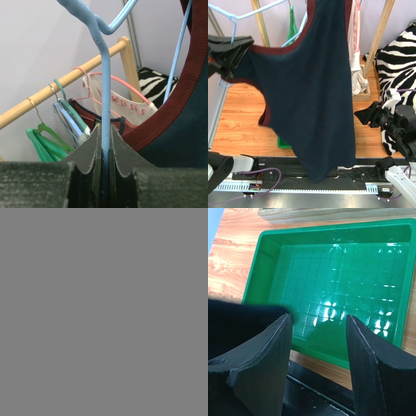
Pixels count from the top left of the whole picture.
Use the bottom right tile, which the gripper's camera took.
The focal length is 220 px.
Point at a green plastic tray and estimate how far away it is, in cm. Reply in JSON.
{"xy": [339, 278], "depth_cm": 45.2}
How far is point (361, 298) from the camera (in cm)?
41.4
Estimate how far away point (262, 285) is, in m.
0.546
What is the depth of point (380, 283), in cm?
39.9
